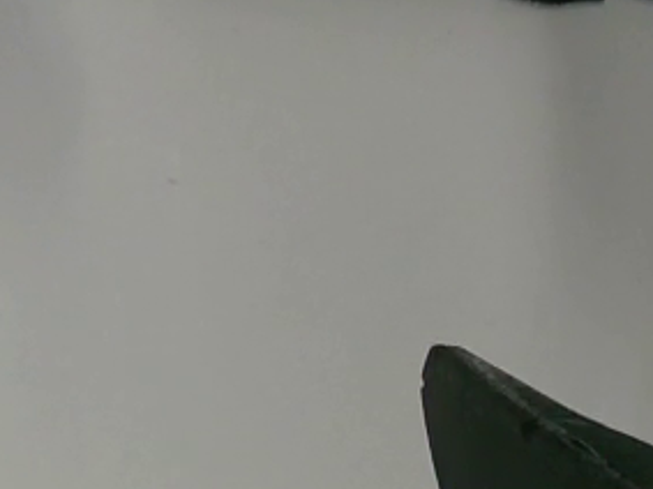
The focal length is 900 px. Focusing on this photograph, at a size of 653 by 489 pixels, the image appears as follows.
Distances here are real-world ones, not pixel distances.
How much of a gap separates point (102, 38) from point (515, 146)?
181 mm

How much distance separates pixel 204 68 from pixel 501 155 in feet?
0.454

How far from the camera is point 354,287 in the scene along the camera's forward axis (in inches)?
13.90

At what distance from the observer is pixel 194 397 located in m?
0.326

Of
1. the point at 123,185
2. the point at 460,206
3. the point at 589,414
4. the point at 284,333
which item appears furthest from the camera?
the point at 589,414

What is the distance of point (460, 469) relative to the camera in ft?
0.449

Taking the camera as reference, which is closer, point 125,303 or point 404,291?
point 125,303

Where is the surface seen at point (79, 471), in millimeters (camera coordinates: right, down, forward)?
(-87, 81, 307)

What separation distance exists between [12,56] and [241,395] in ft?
0.495

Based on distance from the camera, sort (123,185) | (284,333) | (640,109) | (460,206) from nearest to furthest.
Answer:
(123,185), (284,333), (460,206), (640,109)

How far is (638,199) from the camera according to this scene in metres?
0.429

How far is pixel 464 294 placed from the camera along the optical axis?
38.5 cm

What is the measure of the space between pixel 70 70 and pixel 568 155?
0.220m

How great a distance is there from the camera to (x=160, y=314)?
0.310m

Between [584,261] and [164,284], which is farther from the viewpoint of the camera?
[584,261]

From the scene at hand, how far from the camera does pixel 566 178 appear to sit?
1.312 feet

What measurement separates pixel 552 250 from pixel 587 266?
0.95 inches

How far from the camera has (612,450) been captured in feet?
0.344

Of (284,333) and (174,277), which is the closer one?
(174,277)

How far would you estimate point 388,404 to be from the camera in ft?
1.242

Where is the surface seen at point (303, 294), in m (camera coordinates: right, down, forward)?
(-0.009, 0.018, 0.341)

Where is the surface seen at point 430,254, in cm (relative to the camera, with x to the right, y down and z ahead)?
(4.0, 0.4, 37.0)

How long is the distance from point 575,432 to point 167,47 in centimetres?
21.3
